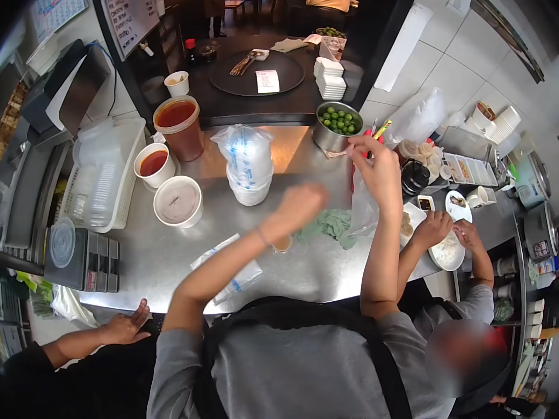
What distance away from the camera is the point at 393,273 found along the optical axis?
32.6 cm

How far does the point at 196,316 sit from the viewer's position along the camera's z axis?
0.295 meters

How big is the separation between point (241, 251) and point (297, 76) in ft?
2.544

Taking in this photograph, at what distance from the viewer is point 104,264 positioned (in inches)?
17.60

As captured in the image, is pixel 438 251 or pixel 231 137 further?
pixel 438 251

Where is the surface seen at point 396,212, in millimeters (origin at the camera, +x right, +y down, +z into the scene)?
(169, 3, 279)

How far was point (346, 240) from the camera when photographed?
58.6 centimetres

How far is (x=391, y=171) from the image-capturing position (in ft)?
0.895

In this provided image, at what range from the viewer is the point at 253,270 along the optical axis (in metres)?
0.547

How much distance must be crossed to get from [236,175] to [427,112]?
24.32 inches

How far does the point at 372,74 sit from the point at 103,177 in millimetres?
888

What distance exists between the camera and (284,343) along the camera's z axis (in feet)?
0.699

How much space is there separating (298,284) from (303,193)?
0.925ft

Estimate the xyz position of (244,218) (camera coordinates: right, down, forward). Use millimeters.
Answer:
(-101, 26, 624)

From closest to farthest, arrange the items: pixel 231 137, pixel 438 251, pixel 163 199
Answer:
pixel 231 137 < pixel 163 199 < pixel 438 251

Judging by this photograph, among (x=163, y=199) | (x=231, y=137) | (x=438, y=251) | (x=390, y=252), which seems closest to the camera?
(x=390, y=252)

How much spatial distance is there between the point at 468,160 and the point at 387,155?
0.853m

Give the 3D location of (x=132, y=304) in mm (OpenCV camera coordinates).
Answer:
(-426, 268, 464)

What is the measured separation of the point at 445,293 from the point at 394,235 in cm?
175.2

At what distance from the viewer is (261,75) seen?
0.718m

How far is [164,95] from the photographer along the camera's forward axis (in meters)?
0.659

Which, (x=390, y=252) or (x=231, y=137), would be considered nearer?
(x=390, y=252)

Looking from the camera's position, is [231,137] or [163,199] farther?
[163,199]
